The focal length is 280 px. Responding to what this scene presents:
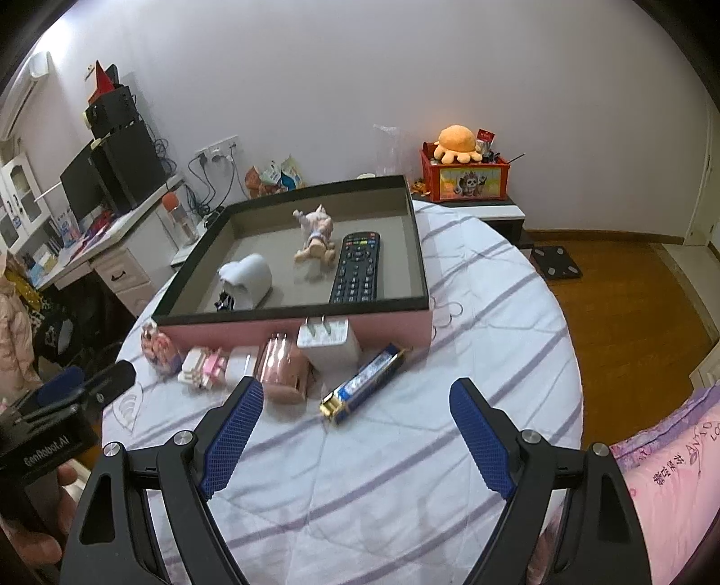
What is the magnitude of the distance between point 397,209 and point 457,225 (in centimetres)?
9.0

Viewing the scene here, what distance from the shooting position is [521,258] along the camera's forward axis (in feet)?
0.926

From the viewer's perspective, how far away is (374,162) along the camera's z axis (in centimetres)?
108.8

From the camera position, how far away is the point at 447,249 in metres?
0.309

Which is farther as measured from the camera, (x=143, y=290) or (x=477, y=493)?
(x=143, y=290)

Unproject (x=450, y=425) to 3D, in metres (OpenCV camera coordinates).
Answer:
(0.070, 0.085, 0.182)

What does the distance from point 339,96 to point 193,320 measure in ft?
3.529

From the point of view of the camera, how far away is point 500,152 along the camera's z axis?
3.249ft

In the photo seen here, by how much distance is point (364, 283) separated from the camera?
270 millimetres

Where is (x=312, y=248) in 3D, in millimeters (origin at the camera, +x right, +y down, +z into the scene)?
(-45, -65, 293)

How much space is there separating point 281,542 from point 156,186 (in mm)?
1388

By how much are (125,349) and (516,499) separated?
1.495 ft

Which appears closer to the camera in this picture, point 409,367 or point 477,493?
point 477,493

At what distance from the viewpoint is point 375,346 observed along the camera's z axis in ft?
0.781

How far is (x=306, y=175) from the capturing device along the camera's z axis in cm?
114.3

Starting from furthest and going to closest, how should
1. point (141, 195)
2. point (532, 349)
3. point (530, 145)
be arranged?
point (530, 145)
point (141, 195)
point (532, 349)

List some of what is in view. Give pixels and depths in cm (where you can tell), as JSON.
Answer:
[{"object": "pink quilt", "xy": [666, 477]}, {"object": "black remote", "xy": [358, 268], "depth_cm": 28.9}, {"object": "orange plush", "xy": [456, 142], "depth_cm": 84.1}, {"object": "pink case", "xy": [284, 369], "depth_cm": 20.6}, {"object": "white plug charger", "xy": [329, 340], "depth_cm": 20.2}, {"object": "blue harmonica", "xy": [365, 376], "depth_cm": 20.7}]

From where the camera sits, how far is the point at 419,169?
1.100 m
